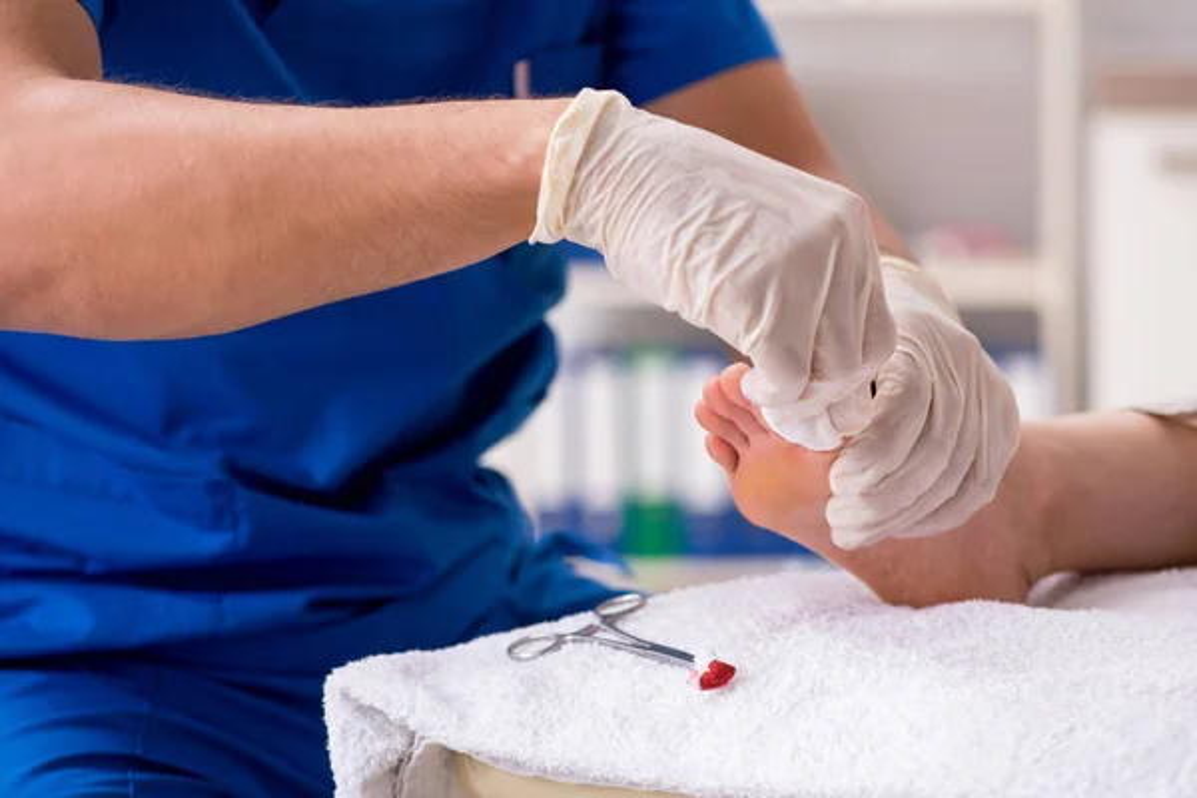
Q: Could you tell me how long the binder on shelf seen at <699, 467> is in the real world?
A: 0.9 feet.
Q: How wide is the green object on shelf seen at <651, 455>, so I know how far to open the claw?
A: 0.2 feet.
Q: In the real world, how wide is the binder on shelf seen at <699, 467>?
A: 0.2 feet.
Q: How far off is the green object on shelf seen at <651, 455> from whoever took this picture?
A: 11.6 feet.
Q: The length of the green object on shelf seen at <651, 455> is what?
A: 1.0 feet.
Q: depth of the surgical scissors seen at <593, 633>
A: 4.7 feet.
